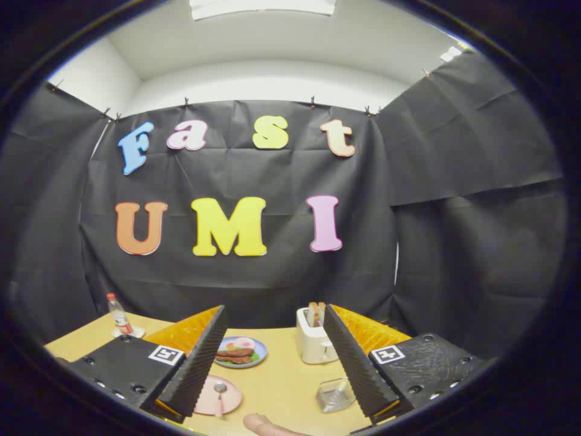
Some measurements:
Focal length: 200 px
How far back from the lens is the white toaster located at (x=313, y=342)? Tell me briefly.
Approximately 43.2 centimeters.
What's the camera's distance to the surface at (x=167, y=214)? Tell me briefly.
About 80.0 centimeters.
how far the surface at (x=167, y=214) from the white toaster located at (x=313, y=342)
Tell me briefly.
About 85.7 centimeters apart.
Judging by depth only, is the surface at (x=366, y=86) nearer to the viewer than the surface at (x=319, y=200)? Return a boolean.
False
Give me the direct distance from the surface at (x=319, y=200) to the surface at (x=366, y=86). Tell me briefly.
I'd say 125.5 centimeters.
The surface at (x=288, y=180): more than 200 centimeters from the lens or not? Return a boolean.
False
